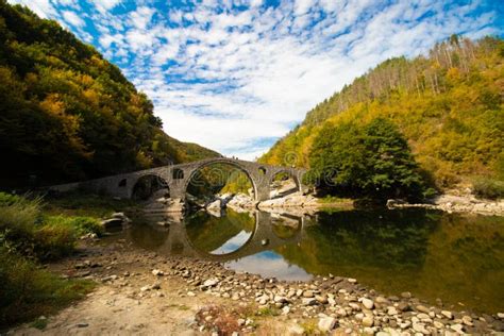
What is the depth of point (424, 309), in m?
4.848
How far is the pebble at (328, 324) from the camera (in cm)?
390.0
